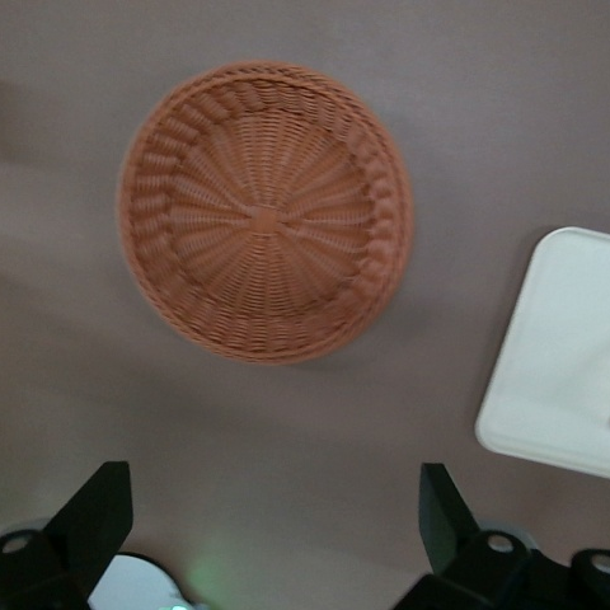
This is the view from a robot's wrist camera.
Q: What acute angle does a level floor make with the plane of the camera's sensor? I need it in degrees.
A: 16
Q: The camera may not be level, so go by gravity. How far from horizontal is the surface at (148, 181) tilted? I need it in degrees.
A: 54
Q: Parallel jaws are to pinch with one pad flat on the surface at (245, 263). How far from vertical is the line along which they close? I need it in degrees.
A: 1
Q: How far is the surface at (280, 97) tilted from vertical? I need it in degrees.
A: 26
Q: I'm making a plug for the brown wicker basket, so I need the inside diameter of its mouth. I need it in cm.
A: 27
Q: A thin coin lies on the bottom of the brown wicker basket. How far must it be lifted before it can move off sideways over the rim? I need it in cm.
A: 5
